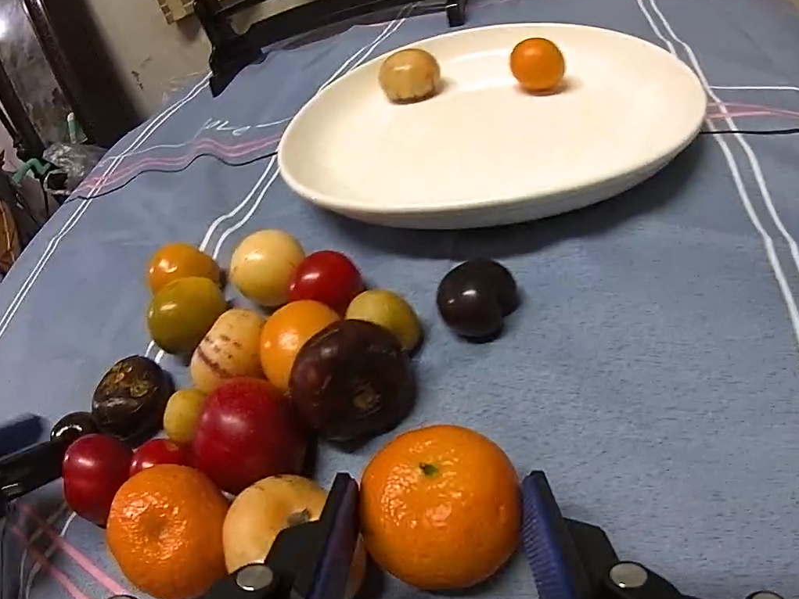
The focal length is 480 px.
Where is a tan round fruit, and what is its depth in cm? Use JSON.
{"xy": [264, 260], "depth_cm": 20.2}
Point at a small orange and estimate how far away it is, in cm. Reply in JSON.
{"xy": [439, 493], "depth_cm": 11.0}
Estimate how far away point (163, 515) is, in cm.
12.2
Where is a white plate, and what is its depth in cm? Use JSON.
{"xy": [478, 154], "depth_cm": 25.4}
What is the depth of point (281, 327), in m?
0.171
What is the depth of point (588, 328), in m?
0.171
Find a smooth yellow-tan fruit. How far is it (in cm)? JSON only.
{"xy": [225, 356], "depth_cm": 17.3}
